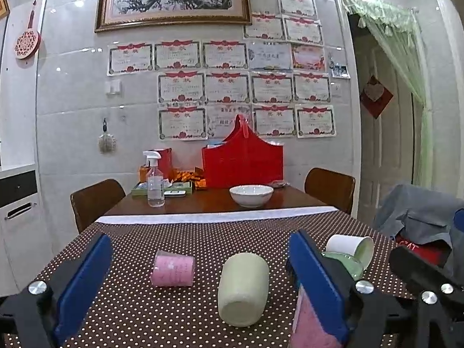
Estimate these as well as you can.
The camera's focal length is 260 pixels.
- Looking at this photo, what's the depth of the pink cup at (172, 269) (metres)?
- I'd say 0.413 m.
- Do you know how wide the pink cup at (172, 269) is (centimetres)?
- Something like 7.1 cm.
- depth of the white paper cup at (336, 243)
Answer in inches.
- Around 17.7 in.
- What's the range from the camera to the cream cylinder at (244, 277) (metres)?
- About 0.336 m from the camera.
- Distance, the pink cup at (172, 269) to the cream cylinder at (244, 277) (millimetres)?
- About 134 mm apart.
